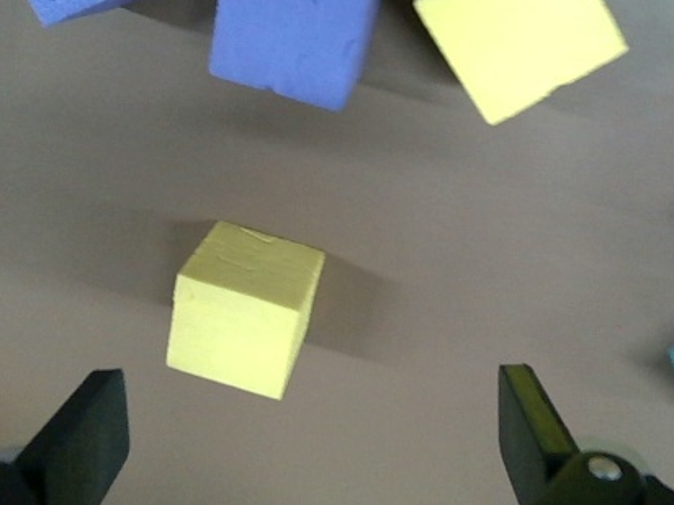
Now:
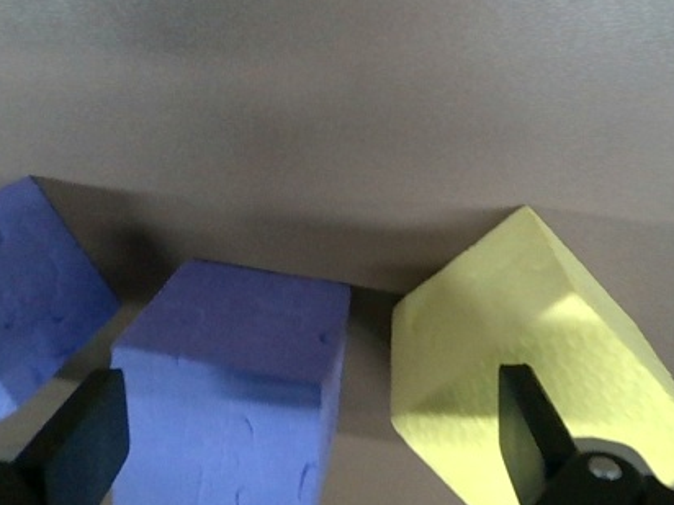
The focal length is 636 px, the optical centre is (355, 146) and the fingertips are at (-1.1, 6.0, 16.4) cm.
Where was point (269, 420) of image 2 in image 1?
[331, 2]
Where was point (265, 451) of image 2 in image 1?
[324, 27]
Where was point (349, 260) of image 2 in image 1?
out of view
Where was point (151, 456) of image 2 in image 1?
[242, 25]
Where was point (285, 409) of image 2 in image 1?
out of view
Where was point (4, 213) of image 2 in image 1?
out of view
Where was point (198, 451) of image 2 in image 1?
[276, 24]
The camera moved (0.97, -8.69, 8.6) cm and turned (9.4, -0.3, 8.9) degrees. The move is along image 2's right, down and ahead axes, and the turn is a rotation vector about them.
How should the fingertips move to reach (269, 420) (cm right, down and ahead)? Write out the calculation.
In image 1: (331, 2)
Lens distortion: small
With the camera's turn undone = (331, 2) rotated by (-9.4, 0.3, -8.9) degrees = (321, 113)
Disparity in y = 113 − 420 = -307 px
Pixels from centre = 113 − 146 = -33 px
Depth = (focal length × move down − pixels from centre × move ahead) ÷ disparity = (636 × (-8.69) − (-33) × 8.6) ÷ (-307) = (-5526.84 − (-283.8)) ÷ (-307) = -5243.04 ÷ (-307) = 17.1 cm
Right of the camera = (x − centre x) × depth ÷ focal length = (269 − 355) × 17.1 ÷ 636 = -2.3 cm
Down from the camera = (y − centre y) × depth ÷ focal length = (420 − 146) × 17.1 ÷ 636 = 7.4 cm
Offset = (right, down, depth) − fingertips = (-2.3, 7.4, 17.1) − (-1.1, 6.0, 16.4) = (-1.2, 1.4, 0.7) cm
Would closing now pinch that exact spot? maybe
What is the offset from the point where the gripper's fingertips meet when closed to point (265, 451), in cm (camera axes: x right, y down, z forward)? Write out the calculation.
In image 1: (324, 27)
Lens distortion: small
With the camera's turn undone = (324, 27) rotated by (-9.4, 0.3, -8.9) degrees = (318, 138)
Disparity in y = 138 − 451 = -313 px
Pixels from centre = 138 − 146 = -8 px
Depth = (focal length × move down − pixels from centre × move ahead) ÷ disparity = (636 × (-8.69) − (-8) × 8.6) ÷ (-313) = (-5526.84 − (-68.8)) ÷ (-313) = -5458.04 ÷ (-313) = 17.4 cm
Right of the camera = (x − centre x) × depth ÷ focal length = (265 − 355) × 17.4 ÷ 636 = -2.5 cm
Down from the camera = (y − centre y) × depth ÷ focal length = (451 − 146) × 17.4 ÷ 636 = 8.3 cm
Offset = (right, down, depth) − fingertips = (-2.5, 8.3, 17.4) − (-1.1, 6.0, 16.4) = (-1.4, 2.3, 1.0) cm
Would closing now pinch that exact spot? no
